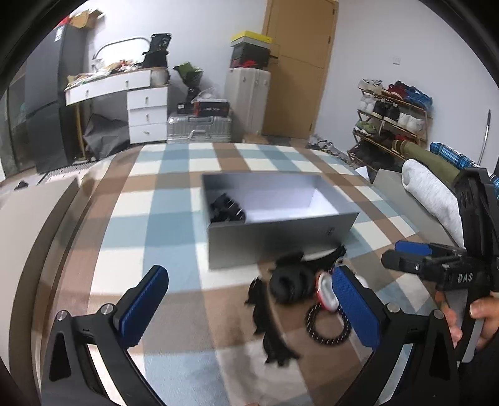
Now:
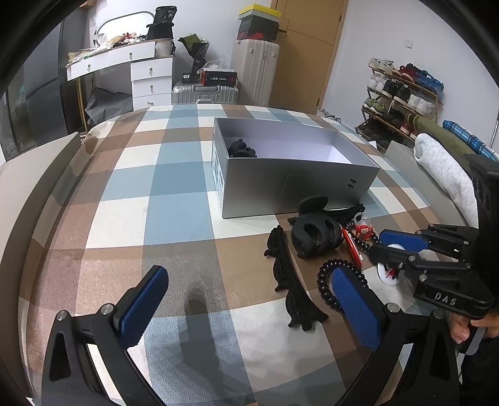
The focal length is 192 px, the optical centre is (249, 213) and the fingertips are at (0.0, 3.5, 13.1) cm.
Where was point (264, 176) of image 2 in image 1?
[243, 237]
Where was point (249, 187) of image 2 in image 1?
[230, 246]
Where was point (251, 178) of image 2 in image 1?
[232, 239]
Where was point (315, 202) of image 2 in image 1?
[289, 258]
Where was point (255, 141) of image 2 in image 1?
[240, 193]
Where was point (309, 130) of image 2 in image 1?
[292, 177]
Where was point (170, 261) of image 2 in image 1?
[163, 308]
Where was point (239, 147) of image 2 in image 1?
[224, 202]
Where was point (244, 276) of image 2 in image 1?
[227, 321]
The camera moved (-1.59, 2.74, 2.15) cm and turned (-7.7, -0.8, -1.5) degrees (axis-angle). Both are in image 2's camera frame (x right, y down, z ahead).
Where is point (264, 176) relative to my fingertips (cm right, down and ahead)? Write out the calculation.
Same point in image 1: (243, 237)
Lens distortion: small
With the camera's turn undone = (243, 237) rotated by (7.7, 0.8, 1.5) degrees = (245, 211)
Parallax in y = 211 - 176 = 35 px
Pixels from centre = 211 - 213 = -2 px
Depth = (focal length · move down - pixels from centre · move ahead) / parallax = (192 · 2.74 - (-2) · 2.15) / 35 = (526.08 - (-4.3)) / 35 = 530.38 / 35 = 15.2 cm
Right of the camera = (x - centre x) · depth / focal length = (264 - 249) · 15.2 / 192 = 1.2 cm
Down from the camera = (y - centre y) · depth / focal length = (176 - 213) · 15.2 / 192 = -2.9 cm
From the fingertips = (right, down, depth) - fingertips = (1.2, -2.9, 15.2) - (0.0, 3.5, 13.1) = (1.2, -6.4, 2.1) cm
If I closed now, would that point be between the fingertips? no
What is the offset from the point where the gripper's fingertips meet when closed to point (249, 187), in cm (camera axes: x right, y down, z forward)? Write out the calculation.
Same point in image 1: (230, 246)
Lens distortion: small
With the camera's turn undone = (230, 246) rotated by (7.7, 0.8, 1.5) degrees = (232, 219)
Parallax in y = 219 - 187 = 32 px
Pixels from centre = 219 - 213 = 6 px
Depth = (focal length · move down - pixels from centre · move ahead) / parallax = (192 · 2.74 - 6 · 2.15) / 32 = (526.08 - 12.9) / 32 = 513.18 / 32 = 16.0 cm
Right of the camera = (x - centre x) · depth / focal length = (249 - 249) · 16.0 / 192 = 0.0 cm
Down from the camera = (y - centre y) · depth / focal length = (187 - 213) · 16.0 / 192 = -2.2 cm
From the fingertips = (right, down, depth) - fingertips = (0.0, -2.2, 16.0) - (0.0, 3.5, 13.1) = (0.0, -5.7, 2.9) cm
If I closed now, would that point be between the fingertips? no
